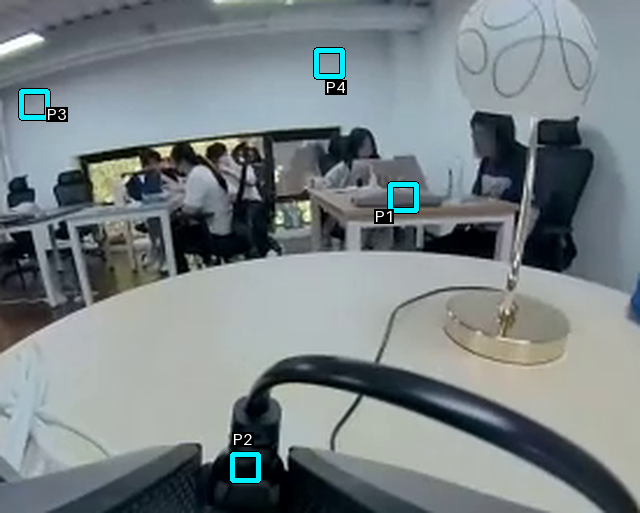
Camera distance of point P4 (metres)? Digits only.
3.59

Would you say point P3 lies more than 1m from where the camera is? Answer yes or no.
yes

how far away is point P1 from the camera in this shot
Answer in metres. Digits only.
1.40

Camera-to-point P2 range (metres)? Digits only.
0.09

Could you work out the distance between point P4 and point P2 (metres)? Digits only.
4.09

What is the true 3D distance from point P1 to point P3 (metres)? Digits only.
4.61

